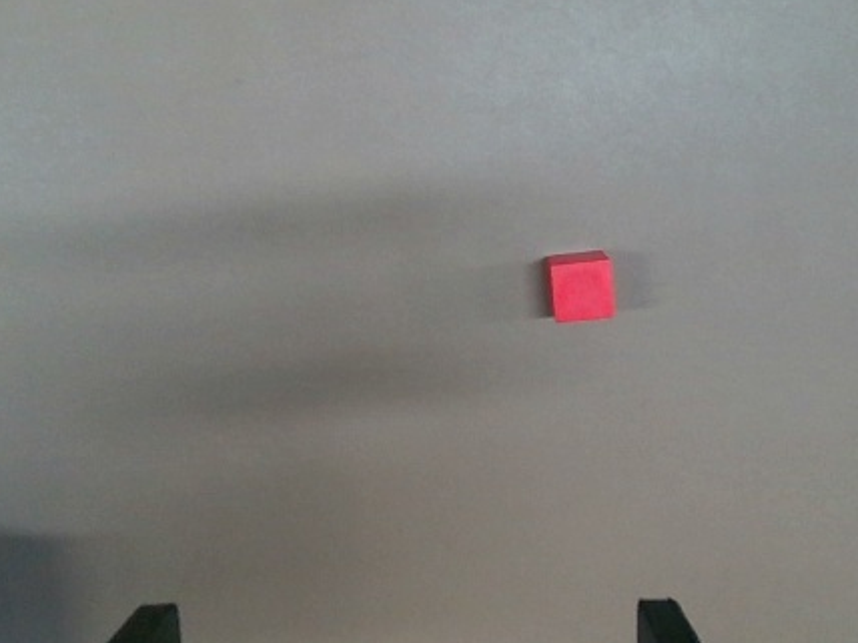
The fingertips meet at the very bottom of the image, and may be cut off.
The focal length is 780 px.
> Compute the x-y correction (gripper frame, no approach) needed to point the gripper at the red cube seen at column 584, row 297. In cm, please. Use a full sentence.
To center the red cube seen at column 584, row 297 on the tool axis, the gripper moves 8.7 centimeters right and 4.5 centimeters up.
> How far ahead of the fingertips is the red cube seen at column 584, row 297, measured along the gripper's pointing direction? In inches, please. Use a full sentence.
The remaining forward travel before the fingers are even with the red cube seen at column 584, row 297 is 12.1 inches.
